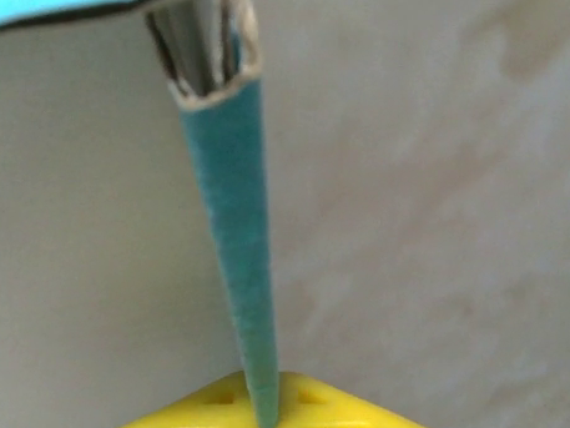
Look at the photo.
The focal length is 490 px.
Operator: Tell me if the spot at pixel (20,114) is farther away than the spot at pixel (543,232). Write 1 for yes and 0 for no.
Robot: 0
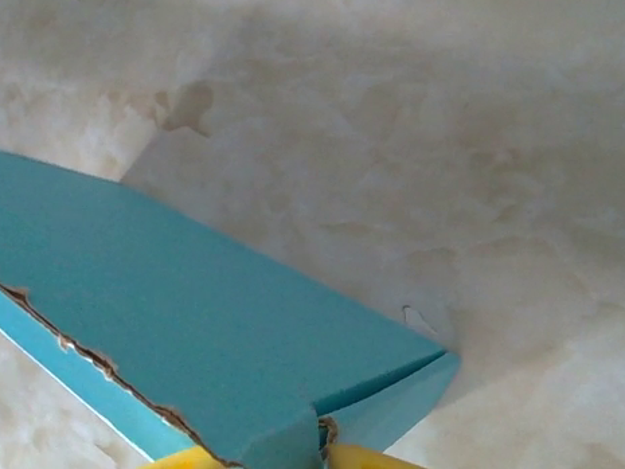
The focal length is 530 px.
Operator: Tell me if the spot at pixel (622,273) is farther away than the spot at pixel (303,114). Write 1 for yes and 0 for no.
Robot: 0
